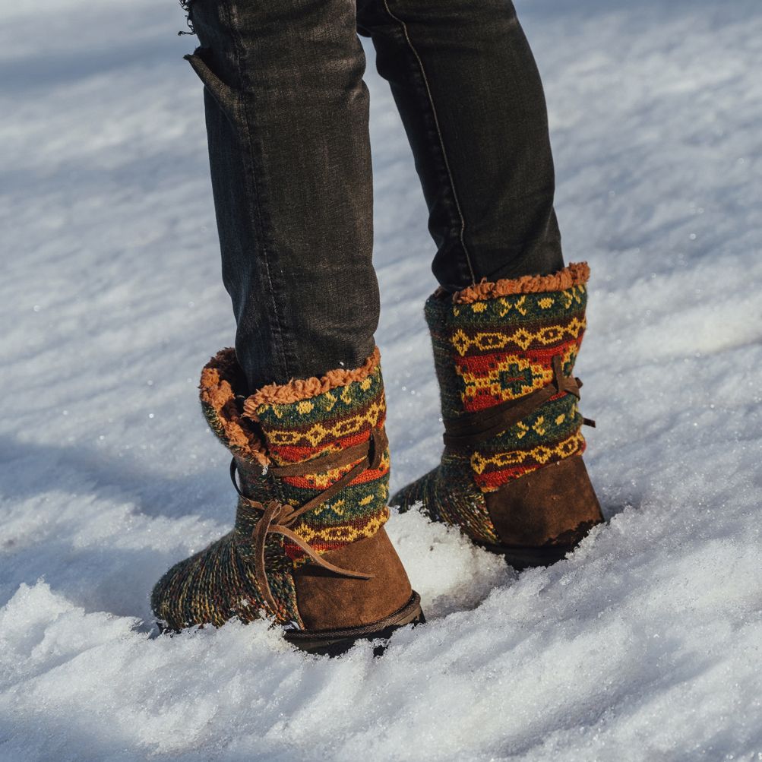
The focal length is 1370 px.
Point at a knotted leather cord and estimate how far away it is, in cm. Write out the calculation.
Pixel: (289, 513)
Edge pixels: (254, 577), (373, 428)
Span in pixels = sqrt((373 - 254)^2 + (577 - 428)^2) = 191 px
True span: about 16.8 cm
Depth = focal length * true span / span in pixels = 1370 * 16.8 / 191 = 120.5 cm
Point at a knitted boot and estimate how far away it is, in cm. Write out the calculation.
Pixel: (511, 417)
Edge pixels: (511, 282), (513, 565)
Span in pixels = sqrt((513 - 511)^2 + (565 - 282)^2) = 283 px
True span: about 27.1 cm
Depth = focal length * true span / span in pixels = 1370 * 27.1 / 283 = 131.2 cm
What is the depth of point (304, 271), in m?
1.130
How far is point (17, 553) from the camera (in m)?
1.526
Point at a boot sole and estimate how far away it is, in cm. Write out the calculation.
Pixel: (356, 633)
Edge pixels: (291, 644), (422, 614)
Span in pixels = sqrt((422 - 291)^2 + (644 - 614)^2) = 134 px
True span: about 12.1 cm
Depth = focal length * true span / span in pixels = 1370 * 12.1 / 134 = 123.7 cm
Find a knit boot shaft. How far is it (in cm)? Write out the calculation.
Pixel: (512, 365)
Edge pixels: (509, 481), (512, 281)
Span in pixels = sqrt((512 - 509)^2 + (481 - 281)^2) = 200 px
True span: about 18.8 cm
Depth = focal length * true span / span in pixels = 1370 * 18.8 / 200 = 128.8 cm
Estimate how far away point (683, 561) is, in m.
1.203
